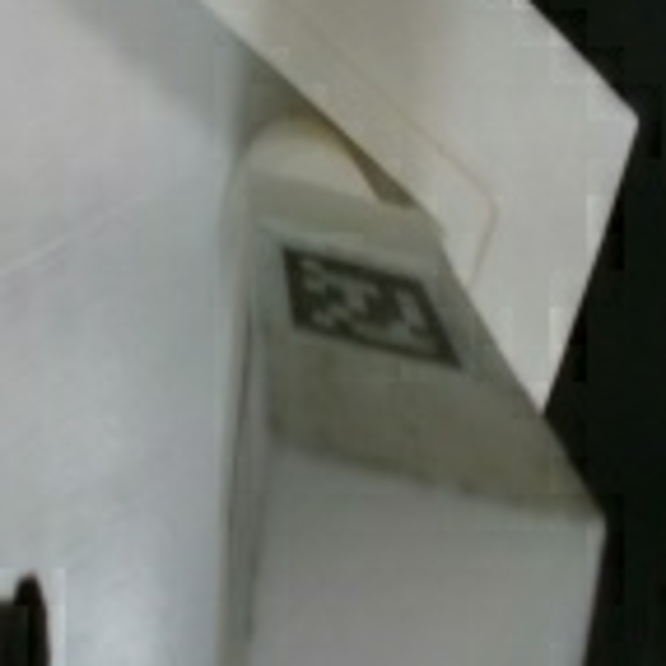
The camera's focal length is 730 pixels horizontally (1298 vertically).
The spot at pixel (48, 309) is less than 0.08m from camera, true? no
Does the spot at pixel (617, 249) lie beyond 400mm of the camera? no
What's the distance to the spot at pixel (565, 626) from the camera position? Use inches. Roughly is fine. 3
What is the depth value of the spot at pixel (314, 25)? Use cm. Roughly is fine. 13
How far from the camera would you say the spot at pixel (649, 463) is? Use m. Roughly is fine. 0.19
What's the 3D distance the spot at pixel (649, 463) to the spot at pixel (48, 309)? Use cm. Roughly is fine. 14
